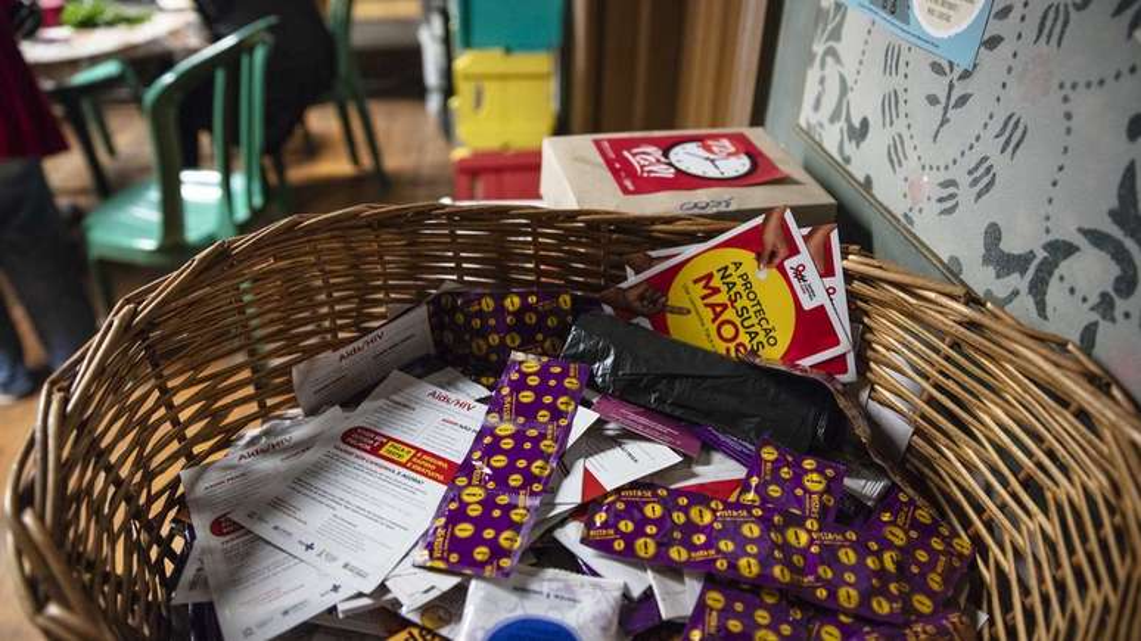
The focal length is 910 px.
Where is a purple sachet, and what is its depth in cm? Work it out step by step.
Position in the image: (506, 469)
Endpoints: (456, 569), (556, 360)
Size in the image = √((556 − 456)² + (569 − 360)²) = 232 px
Real size ≈ 10.3 cm
Distance from the camera = focal length × real size / size in the image = 910 × 10.3 / 232 = 40.4 cm
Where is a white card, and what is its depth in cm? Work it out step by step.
Position in the image: (370, 481)
Endpoints: (297, 554), (459, 395)
Size in the image = √((459 − 297)² + (554 − 395)²) = 227 px
Real size ≈ 10.4 cm
Distance from the camera = focal length × real size / size in the image = 910 × 10.4 / 227 = 41.7 cm
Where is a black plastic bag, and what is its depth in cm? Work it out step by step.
Position in the image: (705, 385)
Endpoints: (566, 341), (843, 432)
Size in the image = √((843 − 566)² + (432 − 341)²) = 292 px
Real size ≈ 13.9 cm
Distance from the camera = focal length × real size / size in the image = 910 × 13.9 / 292 = 43.3 cm
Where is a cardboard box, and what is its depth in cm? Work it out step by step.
Position in the image: (605, 192)
Endpoints: (543, 171), (835, 201)
Size in the image = √((835 − 543)² + (201 − 171)²) = 294 px
Real size ≈ 16.2 cm
Distance from the camera = focal length × real size / size in the image = 910 × 16.2 / 294 = 50.1 cm
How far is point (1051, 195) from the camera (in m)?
0.37
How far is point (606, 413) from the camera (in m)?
0.44
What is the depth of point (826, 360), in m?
0.43
